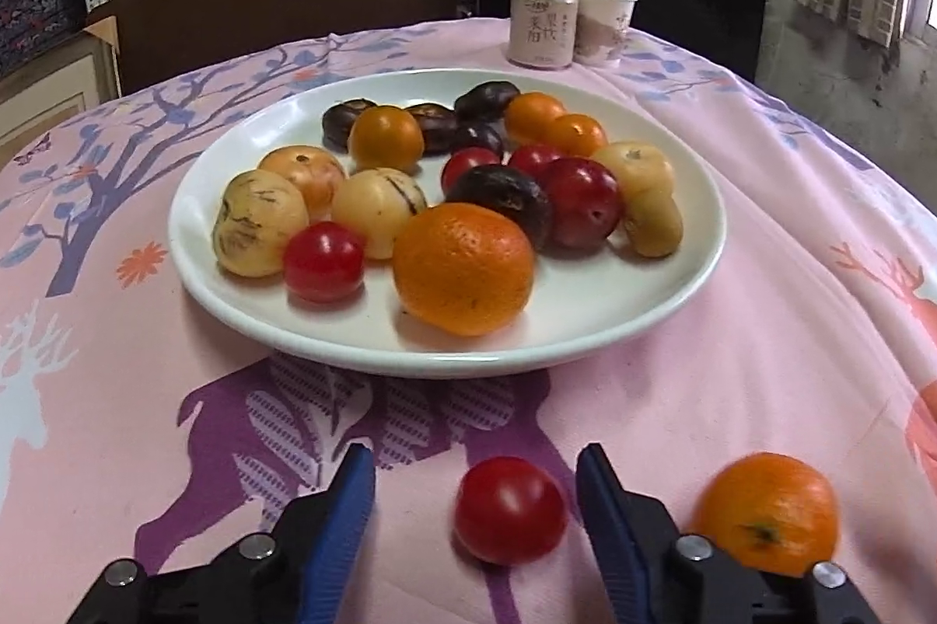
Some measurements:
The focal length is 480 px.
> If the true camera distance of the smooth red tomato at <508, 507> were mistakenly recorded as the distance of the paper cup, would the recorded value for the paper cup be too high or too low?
too low
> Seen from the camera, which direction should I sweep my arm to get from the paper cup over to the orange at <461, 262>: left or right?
left
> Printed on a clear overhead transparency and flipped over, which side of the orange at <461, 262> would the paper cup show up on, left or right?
left
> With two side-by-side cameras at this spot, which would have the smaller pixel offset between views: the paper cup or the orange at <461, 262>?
the paper cup
